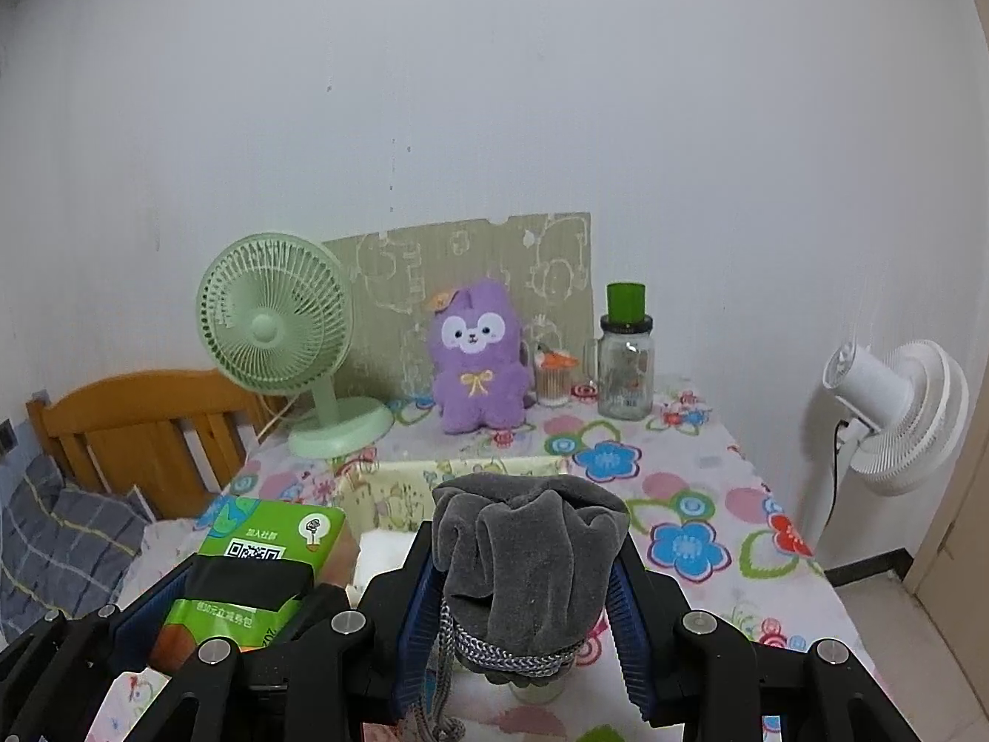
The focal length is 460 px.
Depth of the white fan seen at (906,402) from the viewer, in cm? about 55.6 cm
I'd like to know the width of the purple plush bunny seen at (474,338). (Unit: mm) about 123 mm
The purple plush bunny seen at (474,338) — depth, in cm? about 62.5 cm
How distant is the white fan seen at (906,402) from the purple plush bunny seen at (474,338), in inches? about 27.9 in
